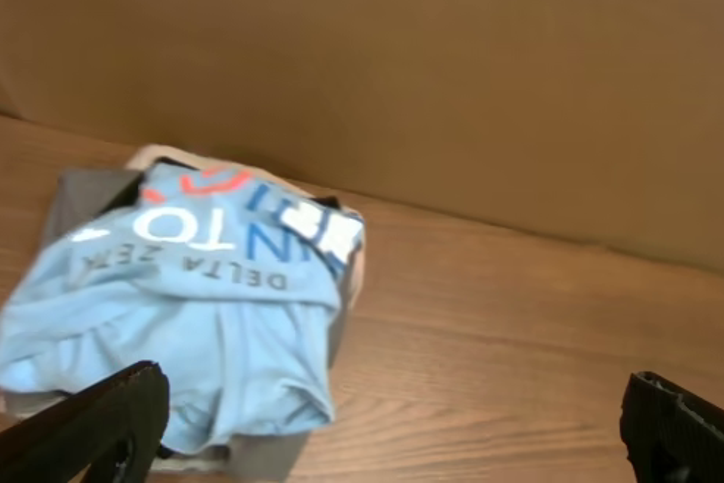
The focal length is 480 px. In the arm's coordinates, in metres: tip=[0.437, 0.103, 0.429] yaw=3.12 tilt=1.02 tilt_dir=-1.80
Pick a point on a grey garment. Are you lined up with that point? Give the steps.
Grey garment: at (257, 458)
Going straight down, the gripper lands at: (250, 473)
Error right in the picture ≈ 0.001 m
Error up in the picture ≈ 0.009 m
Picture right, in the arm's axes = (cos(yaw), sin(yaw)) = (cos(3.12), sin(3.12)) = (-1.000, 0.022)
Picture up, in the arm's axes = (-sin(yaw), cos(yaw)) = (-0.022, -1.000)
Move = error right * picture right + error up * picture up = 0.001 * (-1.000, 0.022) + 0.009 * (-0.022, -1.000) = (-0.001, -0.009) m
New position = tip + move = (0.437, 0.103) + (-0.001, -0.009) = (0.436, 0.094) m
Length of the move = sqrt((-0.001)^2 + (-0.009)^2) = 0.009 m
Lined up (within 0.02 m)? 0.009 < 0.02, so yes
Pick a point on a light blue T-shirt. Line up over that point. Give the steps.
Light blue T-shirt: at (188, 284)
Going straight down, the gripper lands at: (250, 473)
Error right in the picture ≈ -0.069 m
Error up in the picture ≈ 0.105 m
Picture right, in the arm's axes = (cos(yaw), sin(yaw)) = (cos(3.12), sin(3.12)) = (-1.000, 0.022)
Picture up, in the arm's axes = (-sin(yaw), cos(yaw)) = (-0.022, -1.000)
Move = error right * picture right + error up * picture up = -0.069 * (-1.000, 0.022) + 0.105 * (-0.022, -1.000) = (0.067, -0.107) m
New position = tip + move = (0.437, 0.103) + (0.067, -0.107) = (0.504, -0.004) m
Length of the move = sqrt(0.067^2 + (-0.107)^2) = 0.126 m
Already lined up (within 0.02 m)? 0.126 >= 0.02, so no
